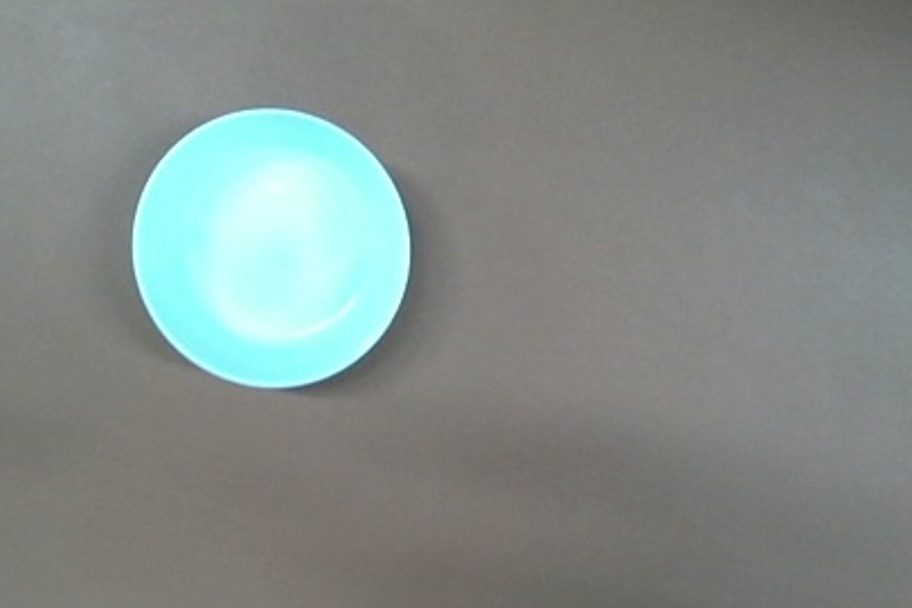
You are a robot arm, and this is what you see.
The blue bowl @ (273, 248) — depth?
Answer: 0.409 meters.
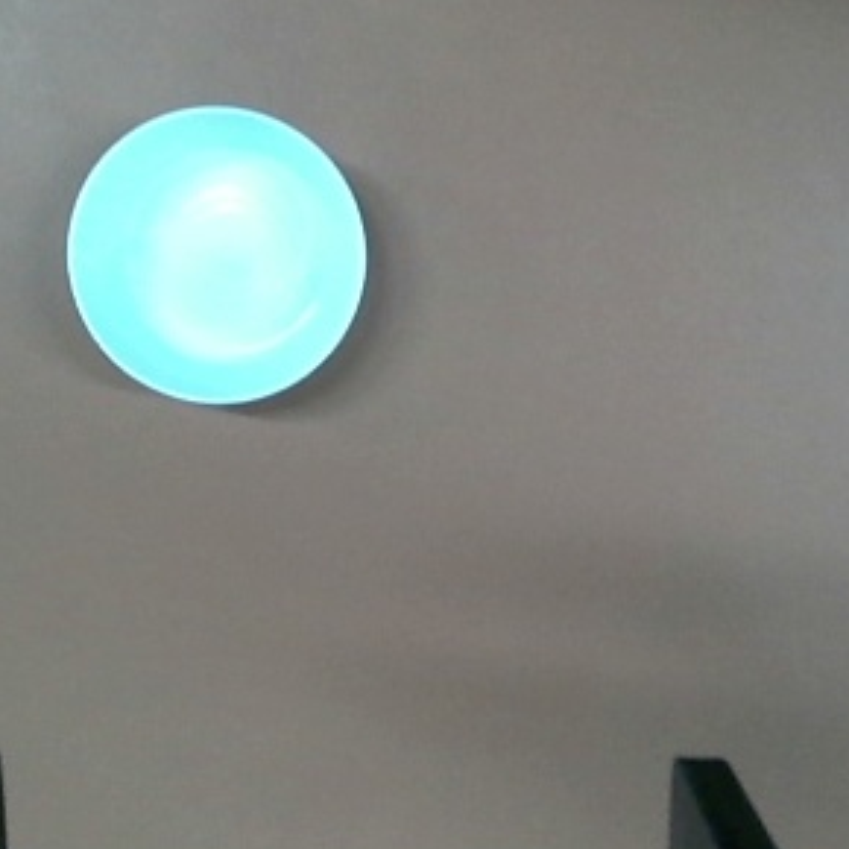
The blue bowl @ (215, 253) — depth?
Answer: 0.490 meters.
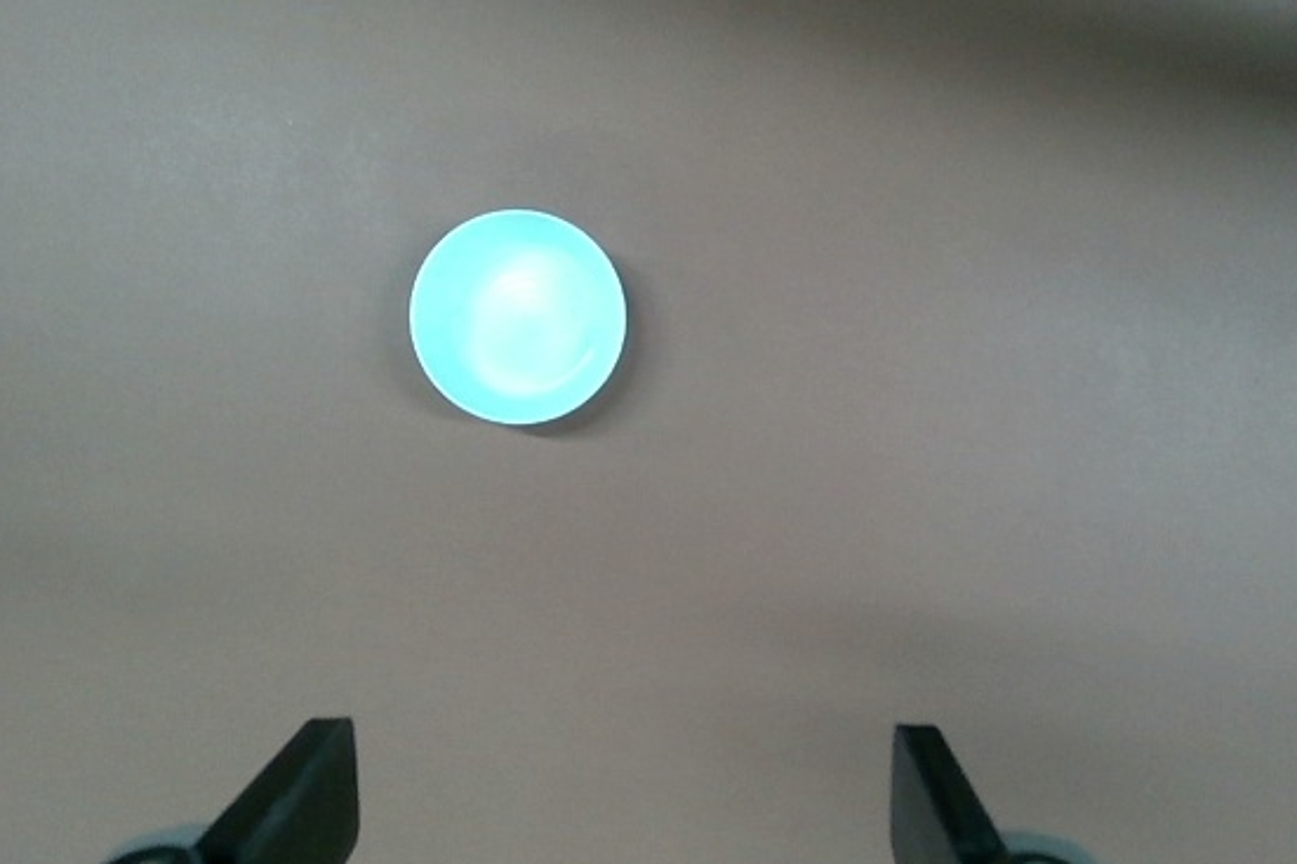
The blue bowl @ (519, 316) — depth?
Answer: 0.541 meters.
